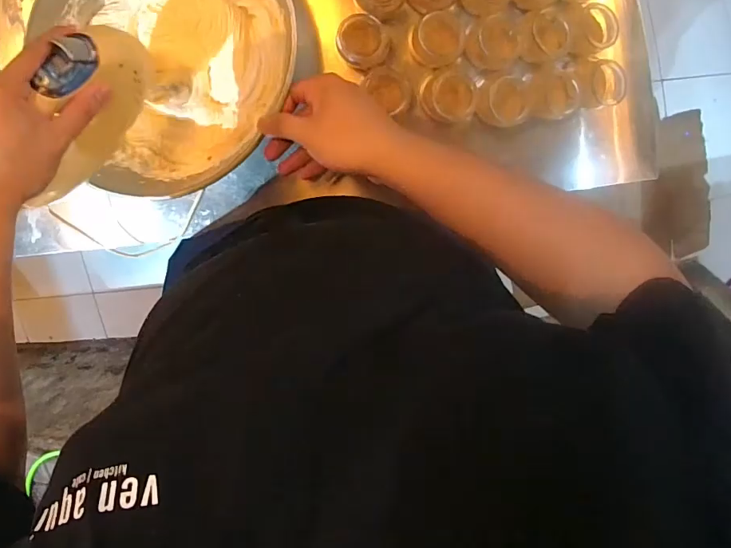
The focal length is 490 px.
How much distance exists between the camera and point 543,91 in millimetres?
537

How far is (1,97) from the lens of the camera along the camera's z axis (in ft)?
0.902

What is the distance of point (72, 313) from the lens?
1530mm

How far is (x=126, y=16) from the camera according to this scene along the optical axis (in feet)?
1.590

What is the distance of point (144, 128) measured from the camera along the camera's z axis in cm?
53.3

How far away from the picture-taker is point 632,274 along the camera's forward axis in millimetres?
347

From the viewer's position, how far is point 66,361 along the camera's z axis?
141.8 centimetres

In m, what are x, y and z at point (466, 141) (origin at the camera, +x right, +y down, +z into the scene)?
(0.132, -0.158, 0.593)

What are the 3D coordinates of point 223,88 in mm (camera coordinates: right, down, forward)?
(-155, -211, 512)

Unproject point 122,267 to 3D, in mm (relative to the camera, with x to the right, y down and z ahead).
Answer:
(-789, -14, 1470)

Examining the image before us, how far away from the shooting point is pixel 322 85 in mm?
422

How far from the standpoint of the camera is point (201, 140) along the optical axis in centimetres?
52.8
